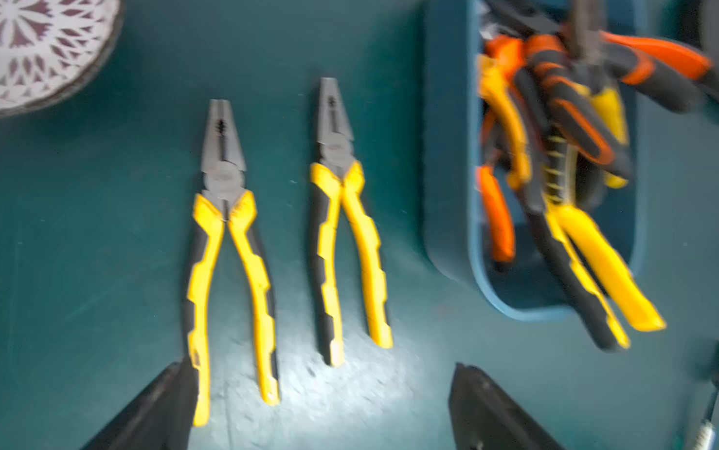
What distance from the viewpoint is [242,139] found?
7.87 inches

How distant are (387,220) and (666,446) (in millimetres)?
430

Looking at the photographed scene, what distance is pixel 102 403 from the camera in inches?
6.97

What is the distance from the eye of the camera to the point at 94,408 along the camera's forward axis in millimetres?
175

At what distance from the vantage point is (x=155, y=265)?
0.601 ft

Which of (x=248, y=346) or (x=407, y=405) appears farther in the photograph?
(x=407, y=405)

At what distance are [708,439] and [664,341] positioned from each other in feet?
0.37

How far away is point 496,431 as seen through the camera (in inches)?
3.15

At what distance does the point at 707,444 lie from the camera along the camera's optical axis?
1.394 feet

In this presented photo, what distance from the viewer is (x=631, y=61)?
23.0 cm

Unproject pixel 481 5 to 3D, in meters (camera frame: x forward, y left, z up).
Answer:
(0.235, -0.087, 0.148)

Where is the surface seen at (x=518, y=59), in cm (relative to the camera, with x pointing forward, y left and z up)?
(23.6, -11.1, 11.0)

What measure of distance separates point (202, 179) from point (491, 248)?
0.23 meters

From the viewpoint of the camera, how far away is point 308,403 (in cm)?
23.2

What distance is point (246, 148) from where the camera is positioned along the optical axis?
201 mm

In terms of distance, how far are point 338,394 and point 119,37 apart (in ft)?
0.84

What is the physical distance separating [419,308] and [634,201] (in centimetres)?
17.3

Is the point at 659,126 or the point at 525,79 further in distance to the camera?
the point at 659,126

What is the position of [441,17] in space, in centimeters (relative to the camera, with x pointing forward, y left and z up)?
(22.3, -5.5, 13.4)

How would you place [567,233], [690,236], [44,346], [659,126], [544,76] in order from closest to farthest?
[44,346], [544,76], [567,233], [659,126], [690,236]

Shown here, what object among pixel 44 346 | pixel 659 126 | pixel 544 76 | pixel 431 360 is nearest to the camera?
pixel 44 346

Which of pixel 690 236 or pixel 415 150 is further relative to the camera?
pixel 690 236

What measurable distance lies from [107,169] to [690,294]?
1.949ft
